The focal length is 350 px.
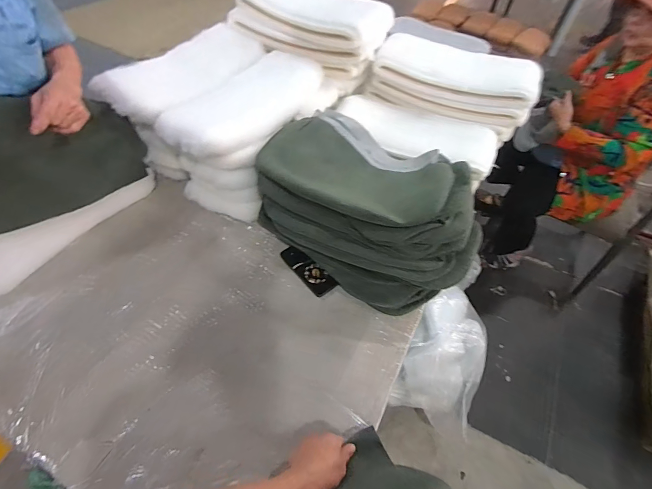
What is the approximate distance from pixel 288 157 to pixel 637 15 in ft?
4.131

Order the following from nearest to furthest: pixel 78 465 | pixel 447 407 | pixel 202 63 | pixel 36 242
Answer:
pixel 78 465 < pixel 36 242 < pixel 202 63 < pixel 447 407

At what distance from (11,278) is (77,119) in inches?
15.90

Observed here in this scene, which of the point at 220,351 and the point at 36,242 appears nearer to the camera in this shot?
the point at 220,351

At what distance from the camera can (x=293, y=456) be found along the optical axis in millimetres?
588

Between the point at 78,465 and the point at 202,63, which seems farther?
the point at 202,63

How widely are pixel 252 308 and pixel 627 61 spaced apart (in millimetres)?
1486

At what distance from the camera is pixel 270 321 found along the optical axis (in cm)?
76.3

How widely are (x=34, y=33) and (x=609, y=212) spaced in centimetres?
191.2

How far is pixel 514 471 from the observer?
50.30 inches

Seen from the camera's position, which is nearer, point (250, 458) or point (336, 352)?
point (250, 458)

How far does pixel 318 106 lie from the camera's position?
99.6cm

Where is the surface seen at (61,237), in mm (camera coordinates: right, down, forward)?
(-650, -18, 850)

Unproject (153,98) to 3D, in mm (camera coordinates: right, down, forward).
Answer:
(-436, -368, 874)

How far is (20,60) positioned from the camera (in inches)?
27.40

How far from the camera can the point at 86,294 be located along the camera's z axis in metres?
0.798

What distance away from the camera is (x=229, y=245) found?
35.08 inches

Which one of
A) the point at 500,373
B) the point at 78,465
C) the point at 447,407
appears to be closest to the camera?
the point at 78,465

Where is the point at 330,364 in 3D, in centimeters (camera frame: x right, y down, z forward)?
(0.9, 25.9, 74.7)

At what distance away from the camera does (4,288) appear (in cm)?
79.8

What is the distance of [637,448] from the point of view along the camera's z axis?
133.1 cm

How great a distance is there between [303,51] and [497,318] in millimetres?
1377

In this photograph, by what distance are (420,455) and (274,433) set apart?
34.31 inches
